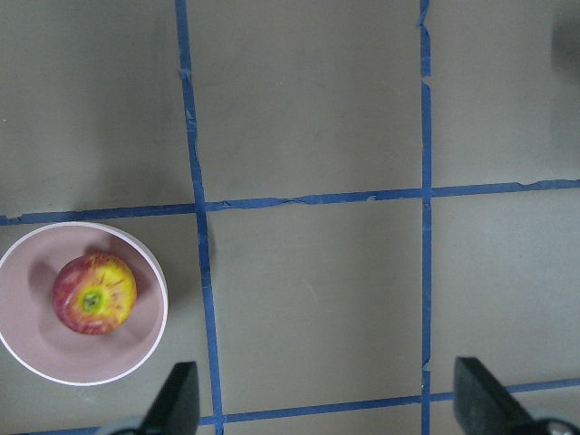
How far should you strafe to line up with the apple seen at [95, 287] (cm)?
Left by 19.0 centimetres.
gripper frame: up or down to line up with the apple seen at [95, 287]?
Down.
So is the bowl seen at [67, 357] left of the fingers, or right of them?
Left.
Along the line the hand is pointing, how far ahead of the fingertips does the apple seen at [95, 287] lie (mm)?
218 millimetres.
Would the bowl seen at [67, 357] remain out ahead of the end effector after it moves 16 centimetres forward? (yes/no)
Yes.
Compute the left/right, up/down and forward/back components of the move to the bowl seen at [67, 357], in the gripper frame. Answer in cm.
Left by 22.5 centimetres, down by 9.6 centimetres, forward by 22.9 centimetres.
